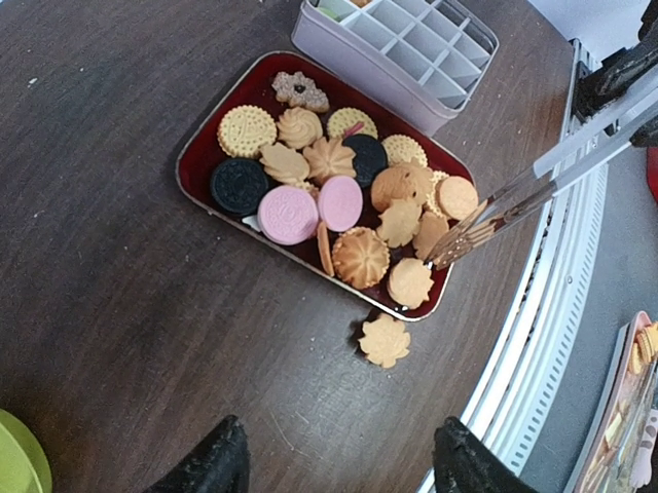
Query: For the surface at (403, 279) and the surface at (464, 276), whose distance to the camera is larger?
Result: It's the surface at (464, 276).
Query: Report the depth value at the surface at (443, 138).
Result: 0.34 m, roughly.
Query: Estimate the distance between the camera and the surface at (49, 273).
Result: Its depth is about 0.20 m.
